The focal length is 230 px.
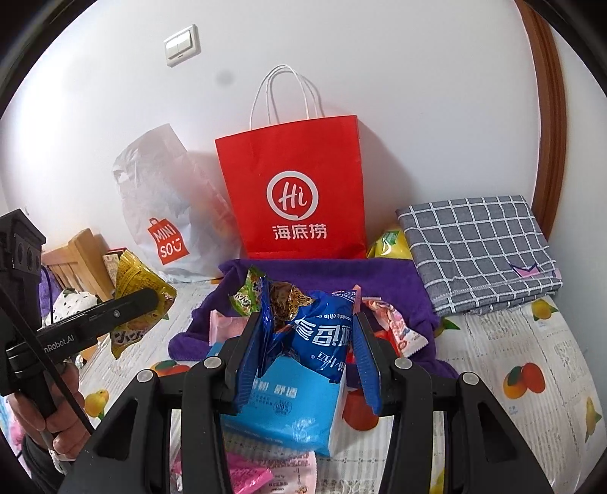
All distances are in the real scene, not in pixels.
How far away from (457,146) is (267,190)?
14.88 inches

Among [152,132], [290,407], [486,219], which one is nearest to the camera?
[290,407]

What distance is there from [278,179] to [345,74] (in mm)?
235

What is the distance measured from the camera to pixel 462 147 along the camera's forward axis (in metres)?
0.352

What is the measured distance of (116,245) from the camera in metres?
0.664

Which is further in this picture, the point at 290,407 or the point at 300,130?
the point at 300,130

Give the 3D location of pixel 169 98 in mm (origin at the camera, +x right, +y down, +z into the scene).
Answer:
(-308, -357, 360)

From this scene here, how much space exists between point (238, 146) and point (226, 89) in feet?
0.549

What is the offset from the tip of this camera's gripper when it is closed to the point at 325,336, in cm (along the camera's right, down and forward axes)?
(0.7, -0.1, -2.6)

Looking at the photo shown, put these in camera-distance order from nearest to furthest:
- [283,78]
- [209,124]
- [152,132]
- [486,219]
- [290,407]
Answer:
[290,407] < [152,132] < [283,78] < [486,219] < [209,124]

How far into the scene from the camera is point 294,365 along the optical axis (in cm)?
21.4

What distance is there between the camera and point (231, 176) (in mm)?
356

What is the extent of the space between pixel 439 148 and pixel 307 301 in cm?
43.0

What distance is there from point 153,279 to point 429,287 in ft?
1.115

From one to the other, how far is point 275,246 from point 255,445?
32.5 cm

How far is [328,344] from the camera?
0.102 meters

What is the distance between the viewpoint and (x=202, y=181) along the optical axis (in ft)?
1.309

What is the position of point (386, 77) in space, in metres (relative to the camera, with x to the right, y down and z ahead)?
(0.141, -0.325, 0.308)

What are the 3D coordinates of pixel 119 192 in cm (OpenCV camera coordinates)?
(-37.3, -13.2, 33.7)

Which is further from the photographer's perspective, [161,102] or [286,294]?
[161,102]

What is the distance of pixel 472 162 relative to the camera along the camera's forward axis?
0.363m

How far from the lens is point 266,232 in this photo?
411 mm

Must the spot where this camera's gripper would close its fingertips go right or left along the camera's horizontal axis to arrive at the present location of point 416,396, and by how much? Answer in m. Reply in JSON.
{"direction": "right", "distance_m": 0.032}

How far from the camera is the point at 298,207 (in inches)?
14.52

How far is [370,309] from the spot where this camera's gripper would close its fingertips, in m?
0.227

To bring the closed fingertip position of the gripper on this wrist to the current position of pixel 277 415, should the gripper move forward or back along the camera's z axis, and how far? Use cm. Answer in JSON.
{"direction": "forward", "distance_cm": 4.0}

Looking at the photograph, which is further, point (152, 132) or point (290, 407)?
point (152, 132)
